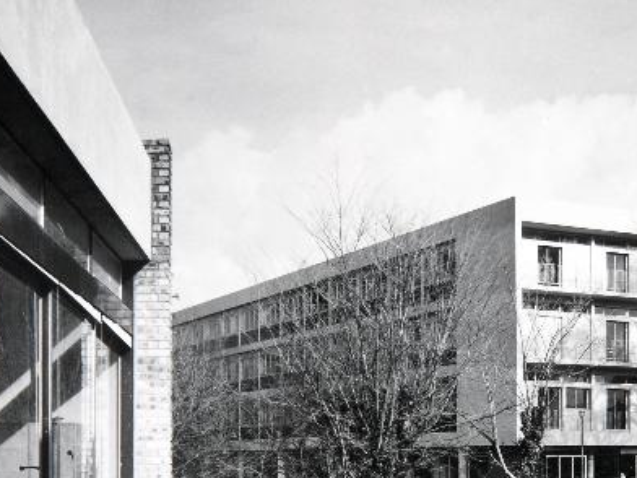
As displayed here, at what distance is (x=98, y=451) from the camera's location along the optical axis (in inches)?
363

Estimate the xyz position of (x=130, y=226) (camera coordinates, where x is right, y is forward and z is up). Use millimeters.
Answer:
(-1497, 9336, 94)

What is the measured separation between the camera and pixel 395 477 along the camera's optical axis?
1987cm

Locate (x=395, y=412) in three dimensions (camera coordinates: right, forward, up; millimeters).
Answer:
(1353, 20261, -3034)

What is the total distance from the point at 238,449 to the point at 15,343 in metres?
22.2

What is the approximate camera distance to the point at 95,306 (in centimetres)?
868

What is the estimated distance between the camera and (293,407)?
21.3m

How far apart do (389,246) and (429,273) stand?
1.29 meters

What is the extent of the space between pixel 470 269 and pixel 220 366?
1720cm

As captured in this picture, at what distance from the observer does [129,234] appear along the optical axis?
9356 mm

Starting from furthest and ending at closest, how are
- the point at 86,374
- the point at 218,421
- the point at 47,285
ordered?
the point at 218,421 > the point at 86,374 > the point at 47,285

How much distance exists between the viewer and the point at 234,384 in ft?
148

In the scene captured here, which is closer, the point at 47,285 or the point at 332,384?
the point at 47,285

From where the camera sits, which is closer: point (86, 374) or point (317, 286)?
point (86, 374)

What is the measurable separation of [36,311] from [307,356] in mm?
14031

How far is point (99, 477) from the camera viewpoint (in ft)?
30.1

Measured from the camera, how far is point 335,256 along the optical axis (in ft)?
76.8

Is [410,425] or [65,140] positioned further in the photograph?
[410,425]

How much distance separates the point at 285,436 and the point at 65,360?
14.6 m

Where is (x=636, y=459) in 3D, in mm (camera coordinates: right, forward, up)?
(12899, 46660, -8937)

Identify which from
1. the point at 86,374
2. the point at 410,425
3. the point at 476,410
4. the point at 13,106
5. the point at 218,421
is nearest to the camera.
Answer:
the point at 13,106

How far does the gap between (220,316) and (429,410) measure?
150ft

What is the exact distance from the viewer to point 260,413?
29.0 meters
